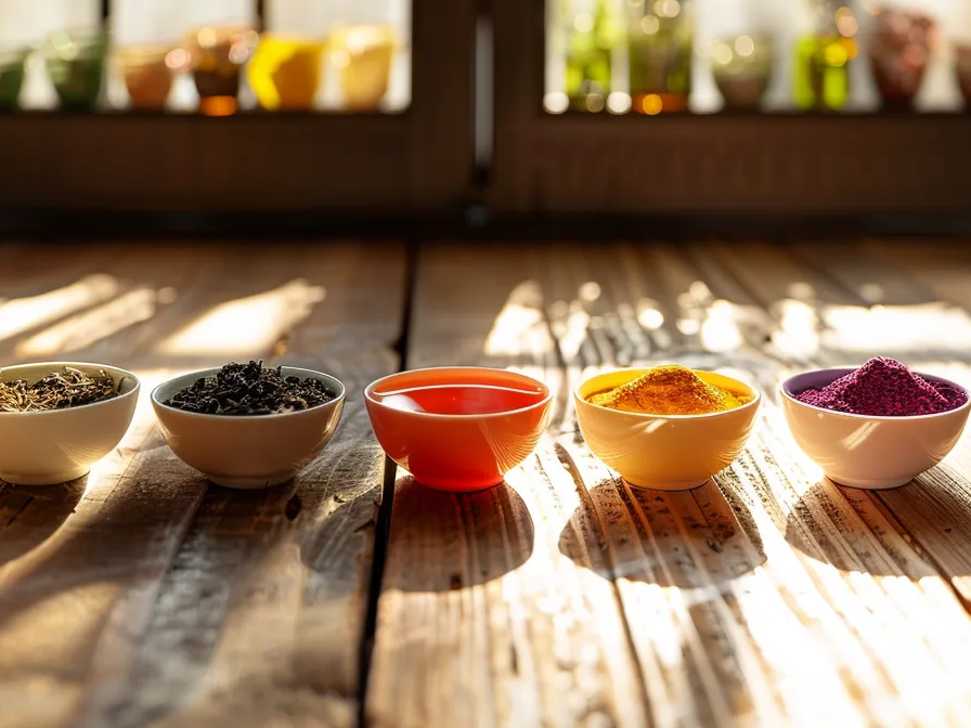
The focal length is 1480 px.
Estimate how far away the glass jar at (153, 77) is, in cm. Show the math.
Edge pixels: (116, 60), (184, 60)
Physical span: about 11.5 cm
Apparent span = 184 - 116 = 68 px
Depth = focal length * physical span / apparent span = 1480 * 11.5 / 68 = 250.3 cm
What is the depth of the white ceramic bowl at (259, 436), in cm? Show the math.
Edge pixels: (150, 400), (345, 400)
Physical span: about 12.8 cm
Apparent span = 345 - 150 = 195 px
Depth = focal length * physical span / apparent span = 1480 * 12.8 / 195 = 97.1 cm
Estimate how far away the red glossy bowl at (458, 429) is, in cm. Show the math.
Edge pixels: (365, 402), (552, 402)
Physical span: about 12.3 cm
Apparent span = 552 - 365 = 187 px
Depth = focal length * physical span / apparent span = 1480 * 12.3 / 187 = 97.3 cm
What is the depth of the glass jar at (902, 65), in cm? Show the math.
Edge pixels: (905, 8), (892, 112)
Physical span: about 17.9 cm
Apparent span = sqrt((905 - 892)^2 + (112 - 8)^2) = 105 px
Depth = focal length * physical span / apparent span = 1480 * 17.9 / 105 = 252.3 cm
